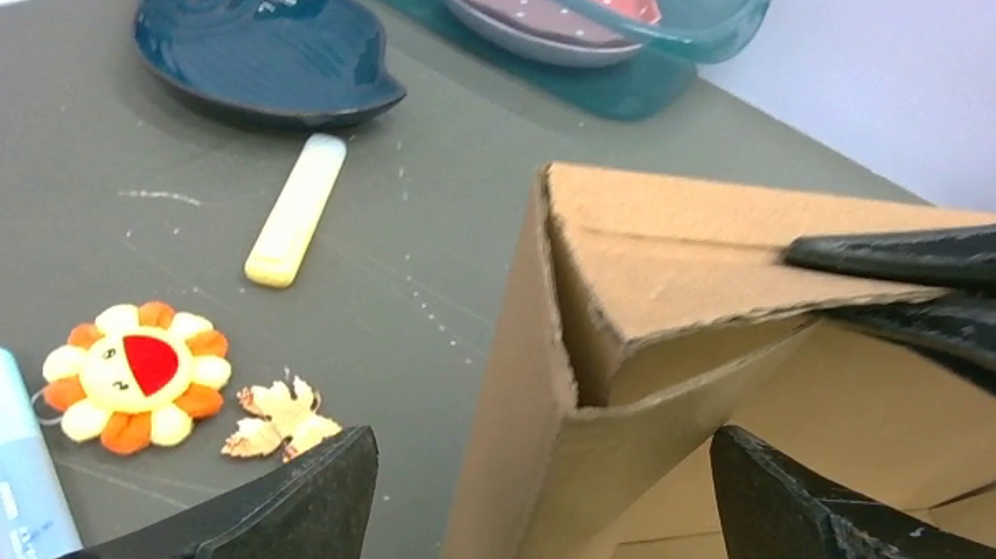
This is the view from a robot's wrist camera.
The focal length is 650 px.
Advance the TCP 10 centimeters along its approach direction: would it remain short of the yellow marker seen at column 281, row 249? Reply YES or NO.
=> YES
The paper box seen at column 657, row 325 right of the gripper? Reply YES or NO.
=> YES
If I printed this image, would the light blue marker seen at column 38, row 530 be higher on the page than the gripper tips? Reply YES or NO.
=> NO
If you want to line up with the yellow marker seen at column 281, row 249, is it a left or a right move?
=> left
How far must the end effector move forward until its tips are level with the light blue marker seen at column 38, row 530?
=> 0.012 meters
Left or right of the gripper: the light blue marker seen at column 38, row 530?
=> left
